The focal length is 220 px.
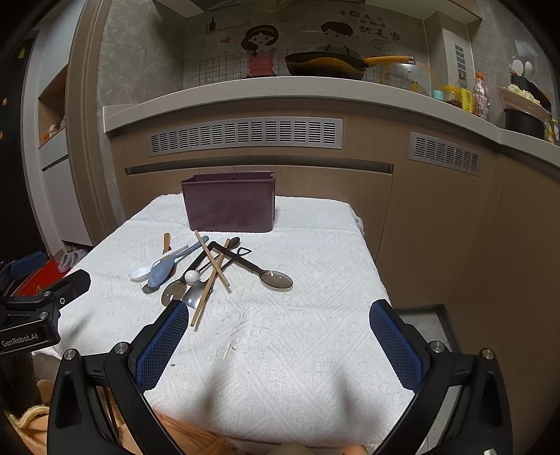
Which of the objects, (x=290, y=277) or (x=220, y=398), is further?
(x=290, y=277)

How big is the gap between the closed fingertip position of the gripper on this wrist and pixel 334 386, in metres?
0.123

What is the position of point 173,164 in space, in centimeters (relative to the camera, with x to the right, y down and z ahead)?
(-33.3, -23.2, 60.1)

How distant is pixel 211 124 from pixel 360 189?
45.1cm

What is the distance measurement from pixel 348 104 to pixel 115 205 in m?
0.858

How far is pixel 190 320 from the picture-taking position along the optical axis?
0.239 m

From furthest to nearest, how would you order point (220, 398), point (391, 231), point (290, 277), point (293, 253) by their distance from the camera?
point (391, 231)
point (293, 253)
point (290, 277)
point (220, 398)

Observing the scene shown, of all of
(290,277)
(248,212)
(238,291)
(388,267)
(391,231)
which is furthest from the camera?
(388,267)

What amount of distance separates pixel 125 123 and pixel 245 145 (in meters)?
0.440

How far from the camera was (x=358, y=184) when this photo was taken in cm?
54.7

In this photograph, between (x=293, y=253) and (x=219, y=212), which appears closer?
(x=293, y=253)

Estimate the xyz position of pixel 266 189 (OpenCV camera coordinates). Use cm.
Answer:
(-2.2, -8.6, 38.2)

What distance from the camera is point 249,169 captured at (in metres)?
0.575

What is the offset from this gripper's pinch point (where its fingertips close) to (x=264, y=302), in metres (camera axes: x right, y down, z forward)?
(-0.019, 0.046, 0.137)

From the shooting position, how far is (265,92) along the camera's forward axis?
442mm

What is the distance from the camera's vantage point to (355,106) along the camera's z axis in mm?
448

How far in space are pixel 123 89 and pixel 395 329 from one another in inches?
40.36

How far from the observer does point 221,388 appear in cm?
16.3

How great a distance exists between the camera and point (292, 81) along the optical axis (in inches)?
16.47

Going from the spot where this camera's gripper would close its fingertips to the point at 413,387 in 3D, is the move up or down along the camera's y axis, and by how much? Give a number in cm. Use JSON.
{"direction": "down", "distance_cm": 1.9}

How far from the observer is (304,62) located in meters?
0.554

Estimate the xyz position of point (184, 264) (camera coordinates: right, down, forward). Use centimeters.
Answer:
(-15.8, 4.5, 33.6)

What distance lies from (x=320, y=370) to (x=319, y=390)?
22 mm

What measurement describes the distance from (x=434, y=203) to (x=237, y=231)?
572 mm

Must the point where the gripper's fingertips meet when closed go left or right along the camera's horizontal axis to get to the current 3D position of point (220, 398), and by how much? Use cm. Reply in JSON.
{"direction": "left", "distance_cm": 5.5}

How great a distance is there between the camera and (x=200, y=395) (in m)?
0.154
